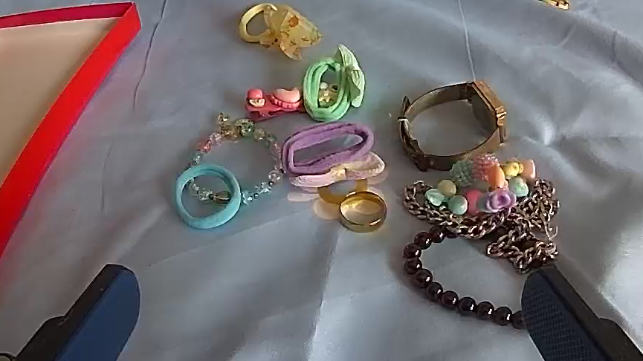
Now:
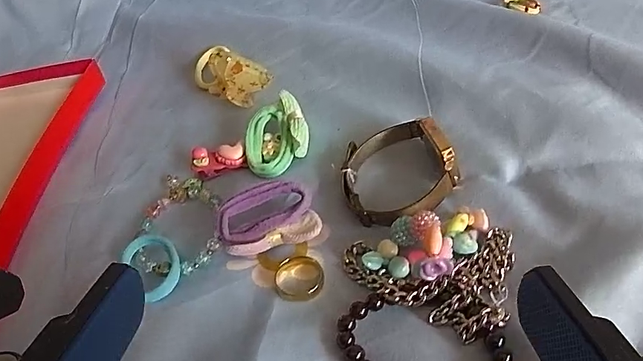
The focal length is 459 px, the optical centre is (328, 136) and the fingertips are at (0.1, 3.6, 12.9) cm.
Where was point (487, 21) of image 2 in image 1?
[523, 9]
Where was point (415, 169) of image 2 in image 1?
[464, 126]
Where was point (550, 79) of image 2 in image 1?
[581, 63]
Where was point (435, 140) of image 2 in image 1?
[488, 99]
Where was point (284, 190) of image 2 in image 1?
[347, 130]
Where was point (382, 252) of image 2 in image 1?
[442, 191]
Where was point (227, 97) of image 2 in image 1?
[280, 48]
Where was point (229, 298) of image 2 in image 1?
[291, 227]
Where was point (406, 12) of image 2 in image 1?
out of view
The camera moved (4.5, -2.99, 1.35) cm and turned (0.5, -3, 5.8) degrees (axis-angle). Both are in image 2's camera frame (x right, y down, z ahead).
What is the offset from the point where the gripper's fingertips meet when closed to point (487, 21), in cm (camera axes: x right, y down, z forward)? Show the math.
Match in image 1: (523, 9)
Lens distortion: too large to triangulate
Depth by eye ≈ 29.7 cm
Right of the camera ≈ 11.0 cm
Down from the camera ≈ -8.0 cm
From the fingertips = (right, down, depth) − fingertips = (11.0, -8.0, 29.7) − (0.1, 3.6, 12.9) = (10.9, -11.6, 16.8) cm
Between the fingers? no
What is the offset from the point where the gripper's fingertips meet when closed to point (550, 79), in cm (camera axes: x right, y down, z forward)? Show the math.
Match in image 1: (581, 63)
Lens distortion: too large to triangulate
Depth by eye ≈ 24.8 cm
Right of the camera ≈ 13.1 cm
Down from the camera ≈ -3.4 cm
From the fingertips = (right, down, depth) − fingertips = (13.1, -3.4, 24.8) − (0.1, 3.6, 12.9) = (13.0, -7.0, 11.9) cm
Between the fingers? no
